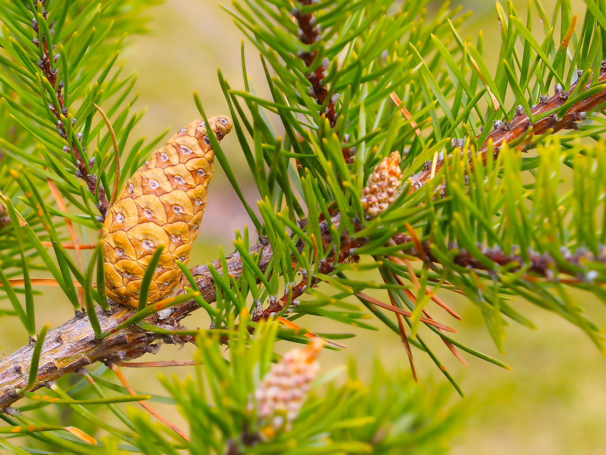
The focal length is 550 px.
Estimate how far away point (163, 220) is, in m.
0.111
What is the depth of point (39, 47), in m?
0.128
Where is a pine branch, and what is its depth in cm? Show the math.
Pixel: (63, 114)
Endpoints: (32, 20), (102, 216)
Span in pixels = sqrt((102 - 32)^2 + (216 - 20)^2) = 208 px
Real span ≈ 5.0 cm
Distance from the camera = focal length * real span / span in pixels = 550 * 5.0 / 208 = 13.2 cm
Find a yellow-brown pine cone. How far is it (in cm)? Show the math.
Pixel: (159, 213)
Endpoints: (117, 301), (213, 117)
Span in pixels = sqrt((213 - 117)^2 + (301 - 117)^2) = 208 px
Real span ≈ 4.2 cm
Distance from the camera = focal length * real span / span in pixels = 550 * 4.2 / 208 = 11.1 cm
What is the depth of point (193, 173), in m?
0.112
